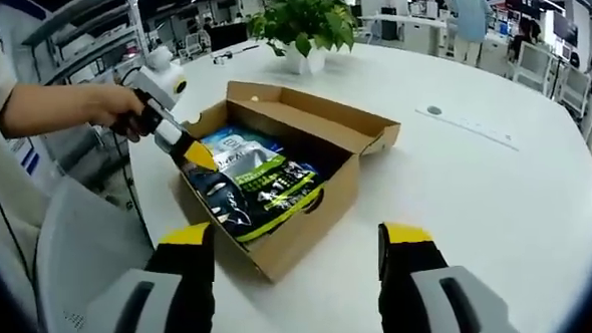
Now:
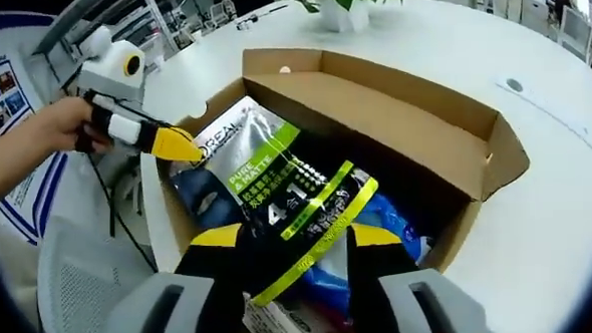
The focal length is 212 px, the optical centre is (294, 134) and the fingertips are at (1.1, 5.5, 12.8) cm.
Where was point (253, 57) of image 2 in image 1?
[234, 87]
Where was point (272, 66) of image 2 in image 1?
[246, 95]
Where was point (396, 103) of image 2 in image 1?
[329, 122]
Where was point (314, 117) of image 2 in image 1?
[273, 124]
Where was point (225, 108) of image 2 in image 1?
[214, 119]
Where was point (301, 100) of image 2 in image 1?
[266, 114]
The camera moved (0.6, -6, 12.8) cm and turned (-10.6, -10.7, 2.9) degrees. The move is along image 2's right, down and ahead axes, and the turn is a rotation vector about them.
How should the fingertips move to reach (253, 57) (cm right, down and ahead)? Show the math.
Same point in image 1: (234, 87)
Lens distortion: too large to triangulate
Depth ≈ 28.1 cm
Right of the camera ≈ -5.8 cm
Down from the camera ≈ -10.8 cm
Offset = (right, down, depth) − fingertips = (-5.8, -10.8, 28.1) − (1.1, 5.5, 12.8) = (-6.9, -16.3, 15.3) cm
Between the fingers? no
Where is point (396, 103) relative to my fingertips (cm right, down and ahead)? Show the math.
Same point in image 1: (329, 122)
Lens distortion: too large to triangulate
Depth ≈ 24.4 cm
Right of the camera ≈ 12.9 cm
Down from the camera ≈ -3.8 cm
Offset = (right, down, depth) − fingertips = (12.9, -3.8, 24.4) − (1.1, 5.5, 12.8) = (11.8, -9.3, 11.6) cm
Between the fingers? no
